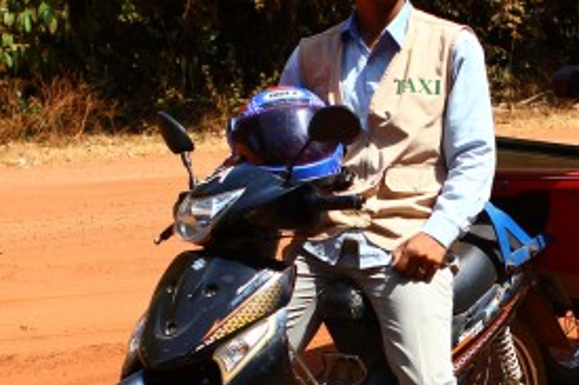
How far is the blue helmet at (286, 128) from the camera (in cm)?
471.9
